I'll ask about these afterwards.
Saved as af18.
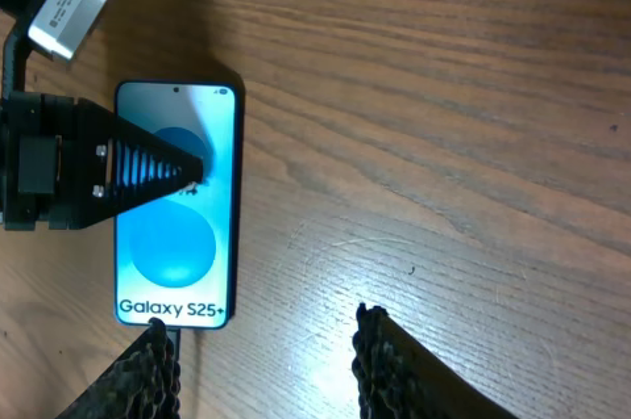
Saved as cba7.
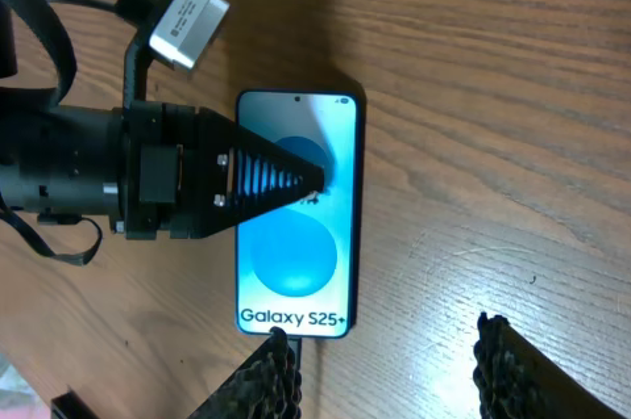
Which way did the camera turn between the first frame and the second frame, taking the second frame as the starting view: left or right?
right
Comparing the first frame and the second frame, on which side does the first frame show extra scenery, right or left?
right
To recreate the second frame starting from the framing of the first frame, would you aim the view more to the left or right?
left
